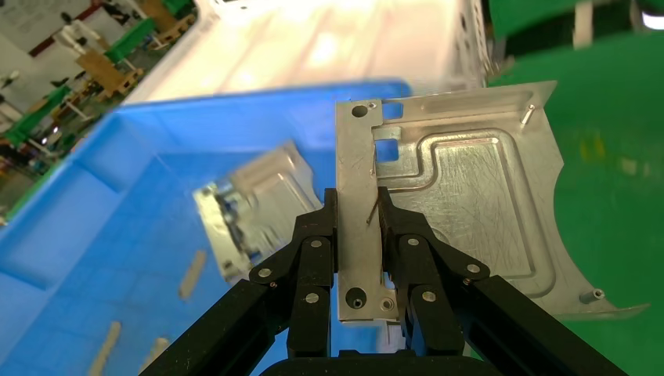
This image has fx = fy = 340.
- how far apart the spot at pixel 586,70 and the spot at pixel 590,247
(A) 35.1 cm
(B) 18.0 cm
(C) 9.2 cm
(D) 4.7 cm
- A
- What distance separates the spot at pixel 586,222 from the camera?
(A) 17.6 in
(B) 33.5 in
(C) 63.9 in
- A
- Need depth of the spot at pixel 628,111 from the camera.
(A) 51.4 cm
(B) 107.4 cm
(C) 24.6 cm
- A
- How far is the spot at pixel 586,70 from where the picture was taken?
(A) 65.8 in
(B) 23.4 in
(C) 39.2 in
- B
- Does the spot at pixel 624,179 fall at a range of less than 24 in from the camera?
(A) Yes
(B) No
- A
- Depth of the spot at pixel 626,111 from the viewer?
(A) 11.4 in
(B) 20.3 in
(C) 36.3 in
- B
